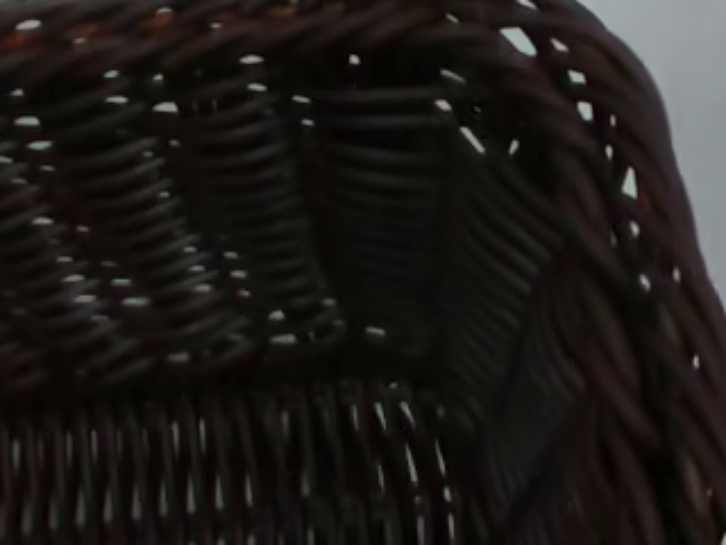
depth from camera for point <688, 37>
about 15.0 inches

is point <375, 475> closer than 9 inches to the camera
nope

distance from point <128, 378> to point <688, 37>?
about 7.0 inches

Could you estimate how far point <128, 378> is from the camera?
about 13.7 inches

How far off is point <665, 48> from whoever took this picture?
about 15.5 inches

How far away does point <373, 430> sit from the point where this was shot?
about 13.8 inches

